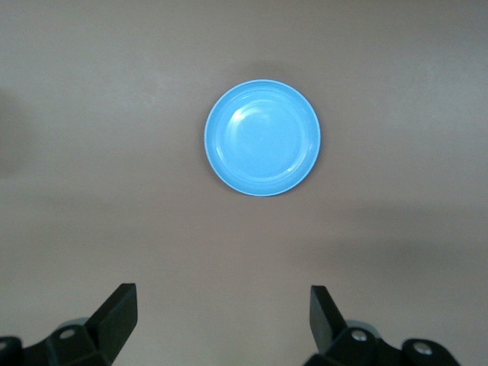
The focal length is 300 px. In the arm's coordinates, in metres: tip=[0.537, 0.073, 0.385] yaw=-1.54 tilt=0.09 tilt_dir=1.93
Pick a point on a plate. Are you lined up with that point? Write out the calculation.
Plate: at (261, 137)
Where the gripper would land: (255, 187)
Gap right in the image ≈ 0.012 m
Gap up in the image ≈ 0.089 m
Image right, in the arm's axes = (cos(yaw), sin(yaw)) = (cos(-1.54), sin(-1.54)) = (0.031, -1.000)
Image up, in the arm's axes = (-sin(yaw), cos(yaw)) = (1.000, 0.031)
Move = gap right · image right + gap up · image up = 0.012 · (0.031, -1.000) + 0.089 · (1.000, 0.031) = (0.089, -0.009) m
Target = tip + move = (0.537, 0.073) + (0.089, -0.009) = (0.626, 0.064) m
Length of the move = √(0.089² + (-0.009)²) = 0.089 m
Lined up (within 0.02 m)? 0.089 ≥ 0.02, so no
